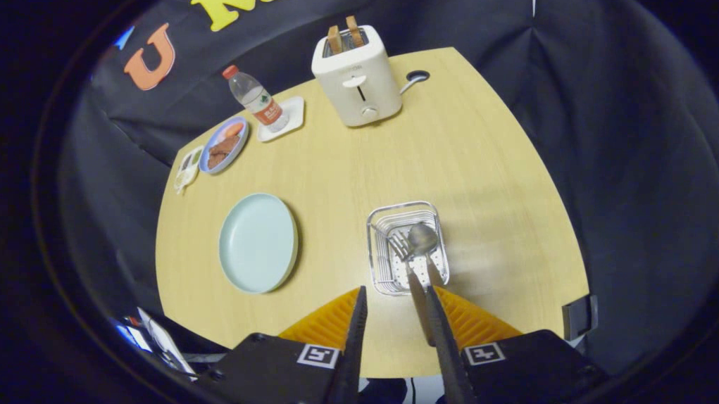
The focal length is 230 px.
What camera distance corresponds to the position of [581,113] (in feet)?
1.279

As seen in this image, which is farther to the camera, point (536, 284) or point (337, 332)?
point (536, 284)

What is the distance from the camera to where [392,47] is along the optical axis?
1.903 ft

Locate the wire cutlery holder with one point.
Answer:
[385, 265]

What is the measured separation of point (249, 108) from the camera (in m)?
0.431

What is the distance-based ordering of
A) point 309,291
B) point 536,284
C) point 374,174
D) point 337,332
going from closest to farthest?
point 337,332, point 536,284, point 309,291, point 374,174

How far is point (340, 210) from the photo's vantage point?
37.4 cm

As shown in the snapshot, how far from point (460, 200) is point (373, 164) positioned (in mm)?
164

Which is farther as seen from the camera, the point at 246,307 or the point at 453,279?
the point at 246,307

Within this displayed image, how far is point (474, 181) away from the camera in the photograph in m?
0.315

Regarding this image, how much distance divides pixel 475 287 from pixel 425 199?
0.543ft

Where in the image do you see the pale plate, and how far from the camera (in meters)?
(258, 241), 0.400 meters

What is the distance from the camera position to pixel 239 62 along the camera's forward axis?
0.552 metres

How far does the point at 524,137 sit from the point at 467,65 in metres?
0.289

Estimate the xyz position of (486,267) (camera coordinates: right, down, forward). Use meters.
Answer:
(0.164, 0.103, 0.256)

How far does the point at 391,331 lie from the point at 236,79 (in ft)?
1.897

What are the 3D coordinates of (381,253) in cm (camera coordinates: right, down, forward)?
(2.9, 8.1, 30.7)

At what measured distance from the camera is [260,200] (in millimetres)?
423

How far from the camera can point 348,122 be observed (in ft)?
1.367
